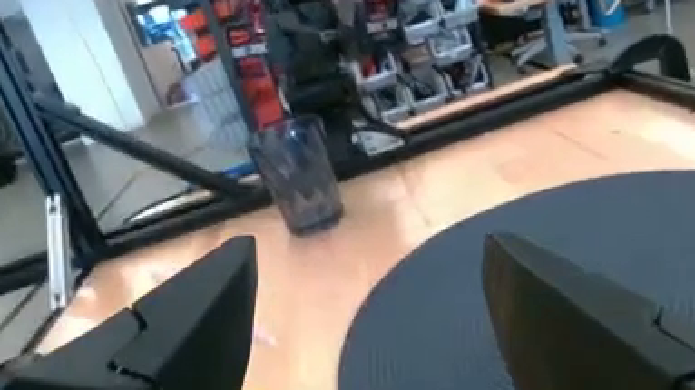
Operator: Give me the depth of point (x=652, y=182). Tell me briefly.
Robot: From the viewpoint of this photo, point (x=652, y=182) is 0.512m away.
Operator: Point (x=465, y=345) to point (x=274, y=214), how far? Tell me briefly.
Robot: Measured in 3D, the distance from point (x=465, y=345) to point (x=274, y=214) is 0.392m.
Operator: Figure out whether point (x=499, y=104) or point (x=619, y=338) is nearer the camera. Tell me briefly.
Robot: Between point (x=619, y=338) and point (x=499, y=104), the one that comes first in depth is point (x=619, y=338).
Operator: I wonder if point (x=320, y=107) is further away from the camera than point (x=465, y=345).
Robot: yes
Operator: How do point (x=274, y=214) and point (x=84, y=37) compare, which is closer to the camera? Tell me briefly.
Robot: Comparing point (x=274, y=214) and point (x=84, y=37), the smaller distance from the camera belongs to point (x=274, y=214).
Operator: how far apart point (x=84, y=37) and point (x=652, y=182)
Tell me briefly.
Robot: As the crow flies, point (x=84, y=37) to point (x=652, y=182) is 4.833m.
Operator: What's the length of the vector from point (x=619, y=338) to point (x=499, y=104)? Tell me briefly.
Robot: The actual distance between point (x=619, y=338) and point (x=499, y=104) is close to 0.770m.
